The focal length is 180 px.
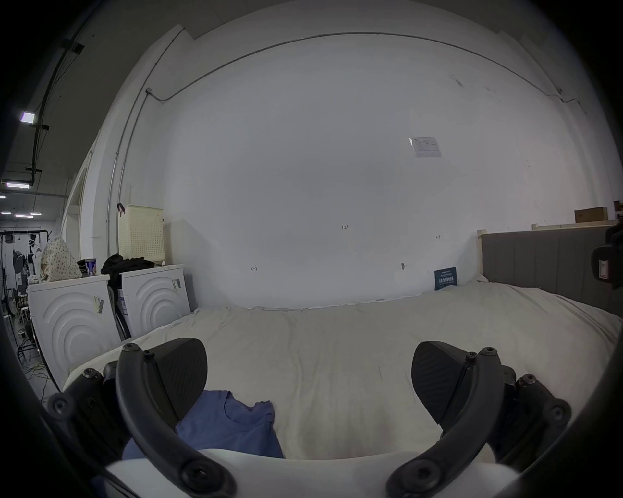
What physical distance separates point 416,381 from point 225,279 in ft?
4.59

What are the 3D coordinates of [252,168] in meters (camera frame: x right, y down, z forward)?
(-0.430, -0.589, 1.210)

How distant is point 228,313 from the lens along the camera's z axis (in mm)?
1020

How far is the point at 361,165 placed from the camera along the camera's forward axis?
108.6 cm

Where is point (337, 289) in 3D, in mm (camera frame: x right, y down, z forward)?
(161, 245, 1128)

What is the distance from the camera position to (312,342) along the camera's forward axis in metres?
0.61

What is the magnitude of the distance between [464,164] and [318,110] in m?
1.16

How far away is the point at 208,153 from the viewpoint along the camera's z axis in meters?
1.28

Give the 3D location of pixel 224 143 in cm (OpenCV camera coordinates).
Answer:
(-71.7, -87.9, 125.0)

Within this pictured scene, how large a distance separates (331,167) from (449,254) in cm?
97.3

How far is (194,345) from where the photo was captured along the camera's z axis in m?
0.07

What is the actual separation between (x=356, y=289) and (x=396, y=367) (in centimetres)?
71.5

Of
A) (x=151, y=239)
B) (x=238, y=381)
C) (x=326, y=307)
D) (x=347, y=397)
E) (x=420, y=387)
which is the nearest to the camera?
(x=420, y=387)

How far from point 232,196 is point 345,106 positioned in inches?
42.66

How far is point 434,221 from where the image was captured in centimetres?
101.9

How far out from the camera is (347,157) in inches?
43.26

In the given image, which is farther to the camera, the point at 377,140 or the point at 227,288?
the point at 227,288

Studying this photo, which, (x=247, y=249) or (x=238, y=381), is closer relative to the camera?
(x=238, y=381)

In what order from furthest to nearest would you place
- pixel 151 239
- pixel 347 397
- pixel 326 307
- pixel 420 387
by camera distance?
pixel 151 239 > pixel 326 307 > pixel 347 397 > pixel 420 387

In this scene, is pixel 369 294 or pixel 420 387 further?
pixel 369 294

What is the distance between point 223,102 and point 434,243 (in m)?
2.13

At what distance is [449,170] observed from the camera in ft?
3.22

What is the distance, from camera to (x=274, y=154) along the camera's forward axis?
3.865 feet
